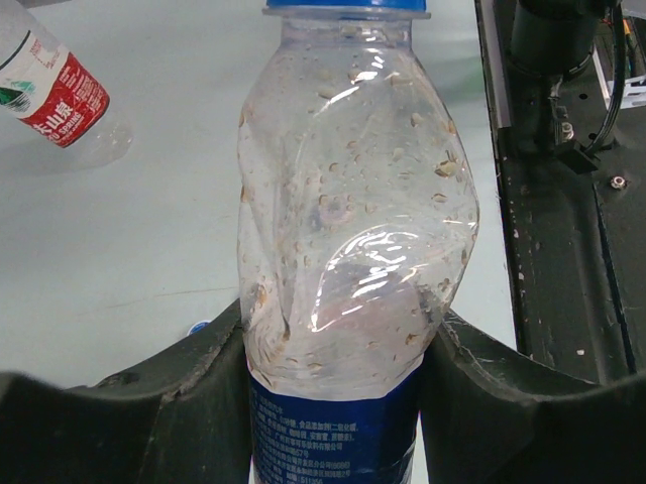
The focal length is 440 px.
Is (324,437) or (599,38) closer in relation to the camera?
(324,437)

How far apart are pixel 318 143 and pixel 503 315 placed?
25.0 centimetres

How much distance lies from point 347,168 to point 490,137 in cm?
30.8

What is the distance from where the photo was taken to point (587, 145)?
313 millimetres

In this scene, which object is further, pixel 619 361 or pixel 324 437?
pixel 619 361

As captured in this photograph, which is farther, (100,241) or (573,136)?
(100,241)

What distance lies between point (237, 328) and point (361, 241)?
39 mm

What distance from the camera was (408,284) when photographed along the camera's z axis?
0.09 metres

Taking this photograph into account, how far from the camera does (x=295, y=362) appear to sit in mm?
87

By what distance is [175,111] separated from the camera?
0.46m

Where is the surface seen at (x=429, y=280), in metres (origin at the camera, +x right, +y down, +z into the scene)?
(0.022, 0.008, 0.089)

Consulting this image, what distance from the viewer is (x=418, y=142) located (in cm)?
9.0

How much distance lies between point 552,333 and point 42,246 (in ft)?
1.47

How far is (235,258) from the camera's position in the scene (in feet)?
1.20

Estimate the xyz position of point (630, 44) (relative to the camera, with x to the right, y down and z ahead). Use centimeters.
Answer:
(26.3, -16.9, 35.2)

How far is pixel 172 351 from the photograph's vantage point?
0.303 feet

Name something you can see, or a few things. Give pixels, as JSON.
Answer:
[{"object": "crumpled clear bottle", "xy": [352, 223]}]

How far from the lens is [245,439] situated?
9.9 centimetres
